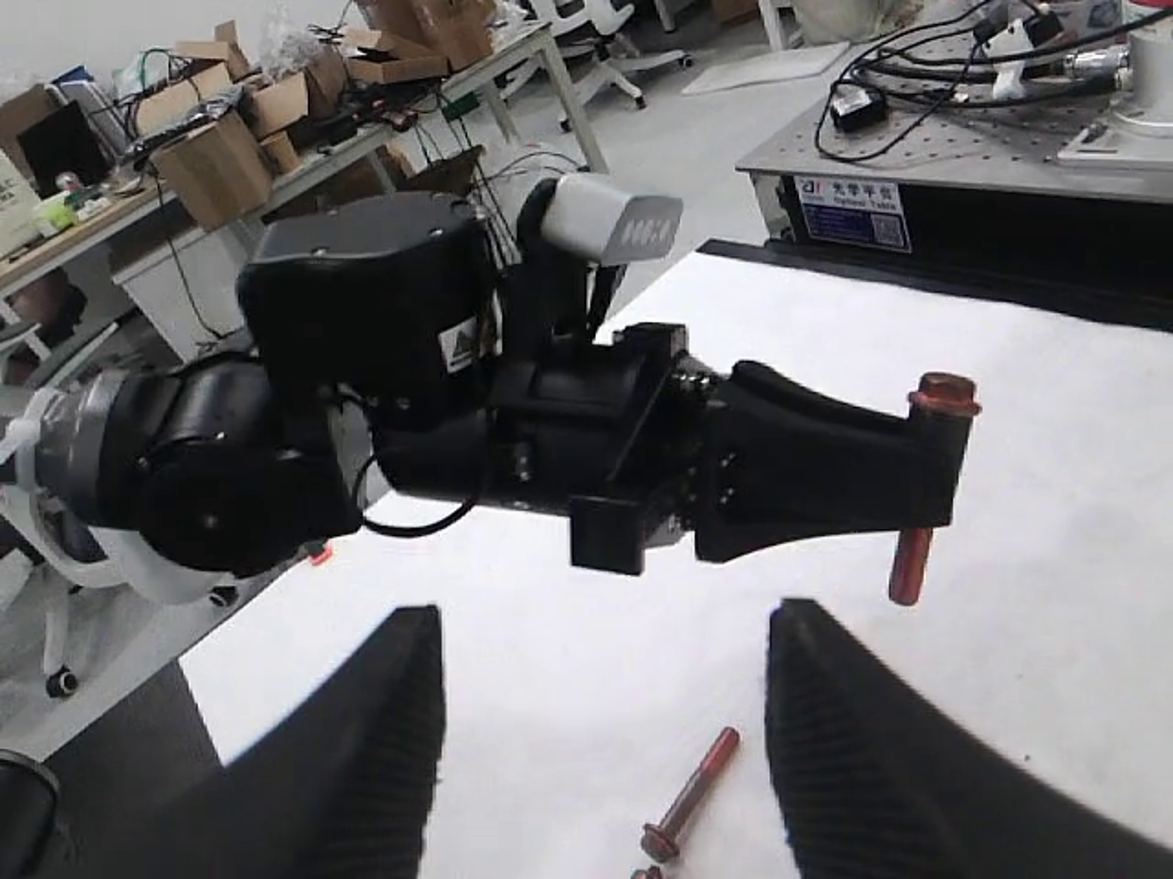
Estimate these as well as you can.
Operator: Compute the position of the copper bolt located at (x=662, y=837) relative to the camera in centimetres. Axis convention: x right, y down, z forward.
Robot: (3.0, 20.5, 42.0)
